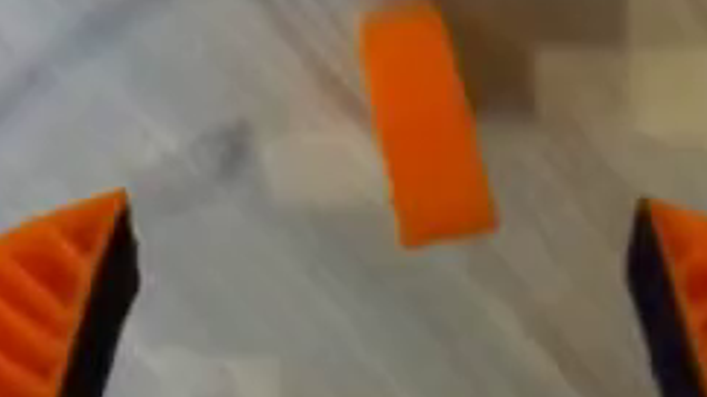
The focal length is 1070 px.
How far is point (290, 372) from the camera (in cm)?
31.4
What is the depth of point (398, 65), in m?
0.235
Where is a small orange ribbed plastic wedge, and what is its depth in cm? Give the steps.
Location: (425, 121)
Edges: (376, 133), (473, 111)
Size in the image = sqrt((473 - 376)^2 + (133 - 111)^2) = 99 px
Physical size ≈ 2.0 cm
Depth = focal length * physical size / size in the image = 1070 * 2.0 / 99 = 21.6 cm
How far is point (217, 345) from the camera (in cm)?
31.2
